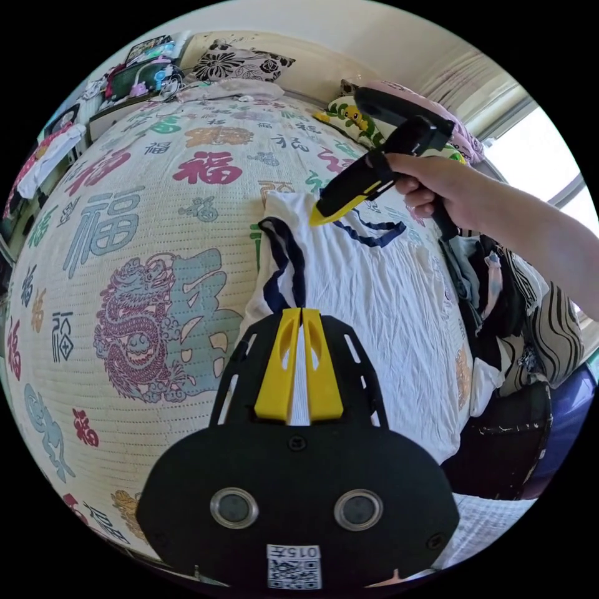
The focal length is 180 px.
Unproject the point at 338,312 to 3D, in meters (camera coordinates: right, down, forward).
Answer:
(0.048, 0.010, 0.228)

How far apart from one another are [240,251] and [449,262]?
70.6 cm

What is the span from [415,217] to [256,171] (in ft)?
1.84

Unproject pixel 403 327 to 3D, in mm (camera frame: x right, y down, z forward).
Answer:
(174, 38, 270)

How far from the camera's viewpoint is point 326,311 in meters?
0.22

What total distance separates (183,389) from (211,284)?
0.11 metres

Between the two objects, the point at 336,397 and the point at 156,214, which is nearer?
the point at 336,397

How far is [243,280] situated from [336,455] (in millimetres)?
188

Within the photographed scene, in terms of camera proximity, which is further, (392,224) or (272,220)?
(392,224)

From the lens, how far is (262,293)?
18.8 cm

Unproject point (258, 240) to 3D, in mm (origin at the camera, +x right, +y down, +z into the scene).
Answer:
(-57, -86, 221)

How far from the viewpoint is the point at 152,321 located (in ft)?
0.46

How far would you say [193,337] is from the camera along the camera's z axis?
155mm

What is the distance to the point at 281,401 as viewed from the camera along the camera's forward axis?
0.06 metres

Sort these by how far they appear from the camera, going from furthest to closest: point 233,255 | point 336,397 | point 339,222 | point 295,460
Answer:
1. point 339,222
2. point 233,255
3. point 336,397
4. point 295,460

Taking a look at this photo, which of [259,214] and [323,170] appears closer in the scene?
[259,214]

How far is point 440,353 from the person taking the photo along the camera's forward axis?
30.3 cm

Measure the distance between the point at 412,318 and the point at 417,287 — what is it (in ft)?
0.29

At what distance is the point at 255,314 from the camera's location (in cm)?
18.0

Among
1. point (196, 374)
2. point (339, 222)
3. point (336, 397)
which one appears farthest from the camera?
point (339, 222)

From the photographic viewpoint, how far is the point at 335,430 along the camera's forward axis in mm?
49

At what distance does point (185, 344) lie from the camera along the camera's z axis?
15.0cm

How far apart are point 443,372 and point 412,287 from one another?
20.2cm
